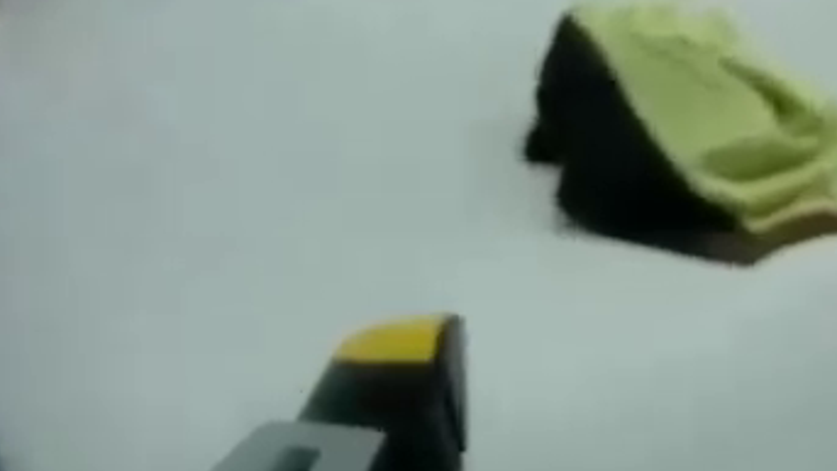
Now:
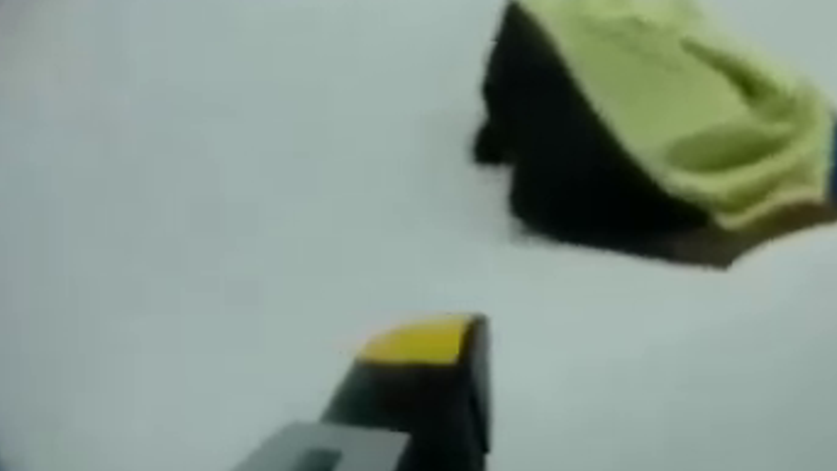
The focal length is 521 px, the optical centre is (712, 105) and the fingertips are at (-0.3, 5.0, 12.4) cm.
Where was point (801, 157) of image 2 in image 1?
[824, 171]
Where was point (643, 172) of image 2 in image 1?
[681, 177]
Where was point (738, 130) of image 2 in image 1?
[767, 143]
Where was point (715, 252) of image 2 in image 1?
[741, 253]
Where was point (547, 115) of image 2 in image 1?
[597, 122]
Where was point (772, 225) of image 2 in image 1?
[793, 231]
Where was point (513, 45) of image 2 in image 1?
[566, 56]
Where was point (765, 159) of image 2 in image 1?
[790, 171]
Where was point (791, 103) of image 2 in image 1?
[819, 121]
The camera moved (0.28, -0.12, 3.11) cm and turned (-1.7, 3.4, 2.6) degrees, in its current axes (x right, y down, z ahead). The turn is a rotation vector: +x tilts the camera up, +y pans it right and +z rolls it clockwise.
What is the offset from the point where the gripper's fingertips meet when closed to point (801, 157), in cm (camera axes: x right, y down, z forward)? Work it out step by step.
Same point in image 1: (824, 171)
Lens distortion: small
Corrected for the turn = (824, 171) rotated by (1.7, -3.4, -2.6) degrees = (794, 150)
Shift in x = 794 - 801 = -7 px, too small to triangulate
Depth: about 37.1 cm
Right of the camera = (x - centre x) * depth / focal length = (801 - 712) * 37.1 / 521 = 6.3 cm
Down from the camera = (y - centre y) * depth / focal length = (157 - 105) * 37.1 / 521 = 3.7 cm
From the fingertips = (right, down, depth) - fingertips = (6.3, 3.7, 37.1) - (-0.3, 5.0, 12.4) = (6.6, -1.3, 24.7) cm
Would closing now pinch that exact spot? no
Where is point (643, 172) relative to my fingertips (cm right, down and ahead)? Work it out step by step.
Same point in image 1: (681, 177)
Lens distortion: too large to triangulate
Depth: about 29.7 cm
Right of the camera = (x - centre x) * depth / focal length = (643 - 712) * 29.7 / 521 = -3.9 cm
Down from the camera = (y - centre y) * depth / focal length = (172 - 105) * 29.7 / 521 = 3.8 cm
From the fingertips = (right, down, depth) - fingertips = (-3.9, 3.8, 29.7) - (-0.3, 5.0, 12.4) = (-3.6, -1.2, 17.3) cm
Would closing now pinch that exact spot? no
